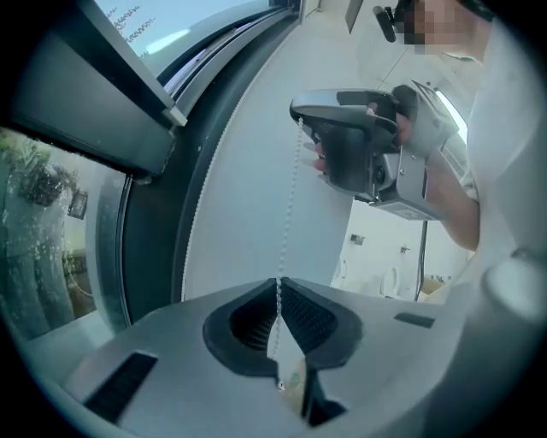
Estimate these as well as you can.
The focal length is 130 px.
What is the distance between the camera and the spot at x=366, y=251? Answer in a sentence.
It's 163.8 cm away.

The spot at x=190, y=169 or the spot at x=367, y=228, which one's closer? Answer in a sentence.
I'd say the spot at x=190, y=169.

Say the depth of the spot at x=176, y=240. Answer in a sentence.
Its depth is about 15.0 cm.

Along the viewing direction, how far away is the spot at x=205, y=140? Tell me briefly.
15.0 cm from the camera.

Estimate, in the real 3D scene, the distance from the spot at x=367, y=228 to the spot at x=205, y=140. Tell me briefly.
Just about 210.5 cm.

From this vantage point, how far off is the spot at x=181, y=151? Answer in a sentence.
The spot at x=181, y=151 sits about 14.8 cm away.

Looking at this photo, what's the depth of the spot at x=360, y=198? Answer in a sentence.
I'd say 14.2 cm.

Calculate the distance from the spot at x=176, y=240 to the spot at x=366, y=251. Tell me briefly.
~215.1 cm

